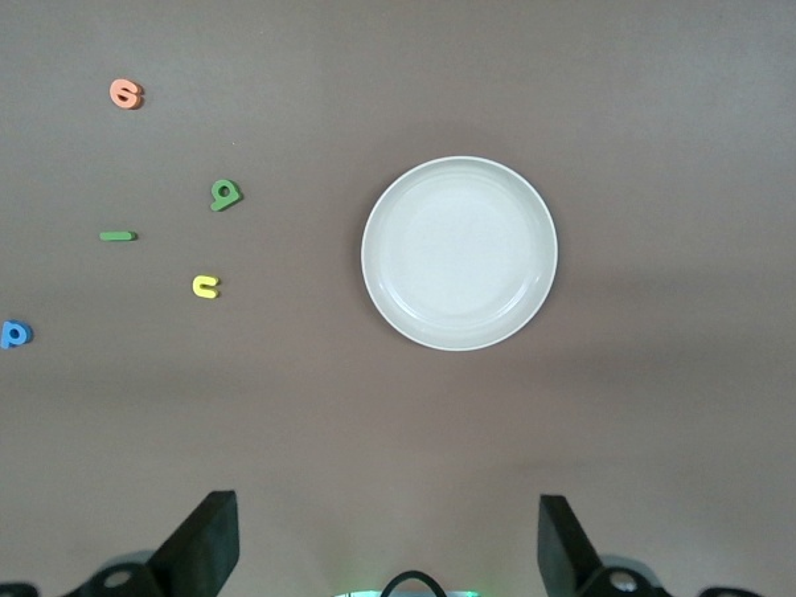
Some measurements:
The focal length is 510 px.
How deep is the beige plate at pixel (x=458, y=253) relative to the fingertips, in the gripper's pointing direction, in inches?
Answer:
15.0 inches
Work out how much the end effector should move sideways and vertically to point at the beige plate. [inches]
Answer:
1.9 inches right, 3.3 inches up
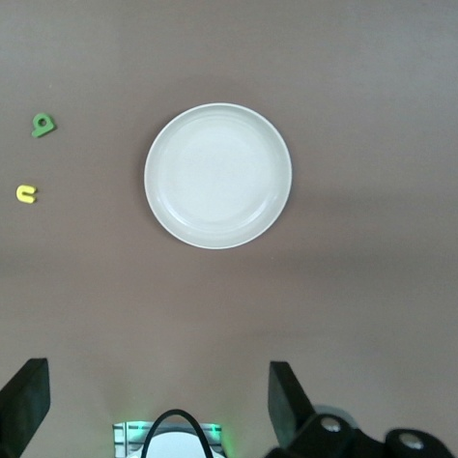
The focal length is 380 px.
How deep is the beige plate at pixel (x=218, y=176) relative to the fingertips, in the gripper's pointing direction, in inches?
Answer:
14.5 inches
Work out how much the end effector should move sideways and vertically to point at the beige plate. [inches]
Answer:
2.3 inches right, 3.8 inches up
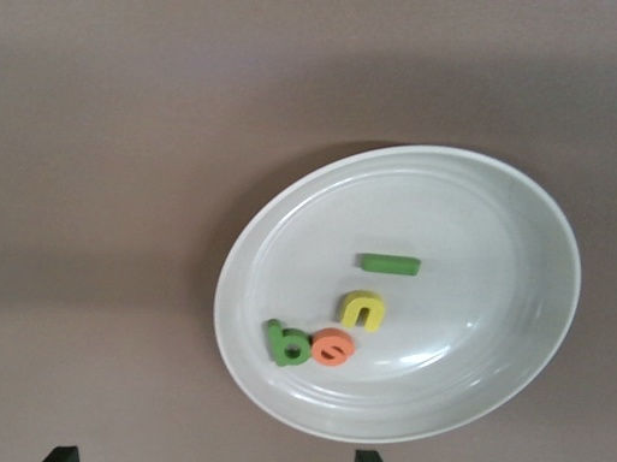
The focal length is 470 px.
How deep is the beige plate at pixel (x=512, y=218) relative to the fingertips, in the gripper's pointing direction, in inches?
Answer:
3.3 inches
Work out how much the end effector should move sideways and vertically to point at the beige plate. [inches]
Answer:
5.7 inches right, 3.5 inches up
